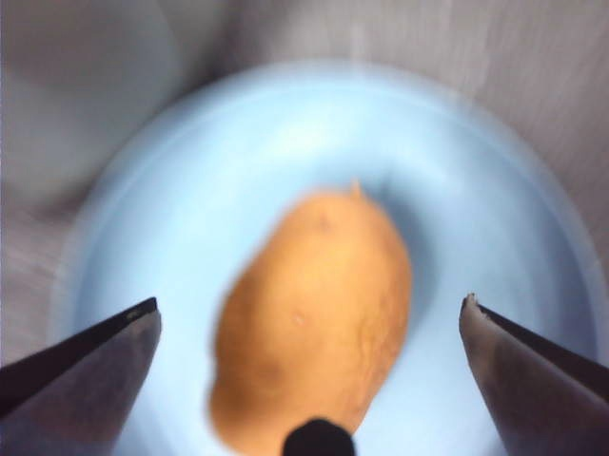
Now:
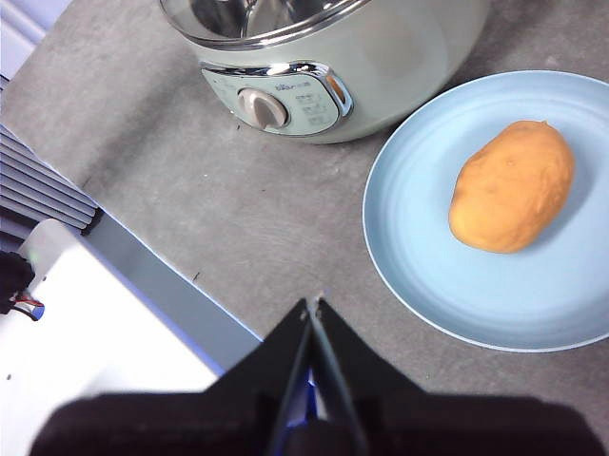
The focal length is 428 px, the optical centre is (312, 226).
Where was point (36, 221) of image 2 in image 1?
out of view
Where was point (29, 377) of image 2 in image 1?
out of view
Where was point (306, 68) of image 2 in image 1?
out of view
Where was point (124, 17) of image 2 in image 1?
out of view
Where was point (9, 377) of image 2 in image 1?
out of view
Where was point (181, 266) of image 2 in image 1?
out of view
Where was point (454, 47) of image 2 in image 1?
[174, 29]
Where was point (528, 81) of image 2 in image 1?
[323, 89]
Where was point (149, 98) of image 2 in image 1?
out of view
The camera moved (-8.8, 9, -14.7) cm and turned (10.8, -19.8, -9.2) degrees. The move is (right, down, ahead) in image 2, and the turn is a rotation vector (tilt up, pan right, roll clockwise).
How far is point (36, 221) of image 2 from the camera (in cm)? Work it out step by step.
Same point in image 1: out of view, so can't triangulate
Estimated depth ≈ 142.4 cm
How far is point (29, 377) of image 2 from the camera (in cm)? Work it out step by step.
Same point in image 1: out of view, so can't triangulate
Estimated depth ≈ 42.7 cm
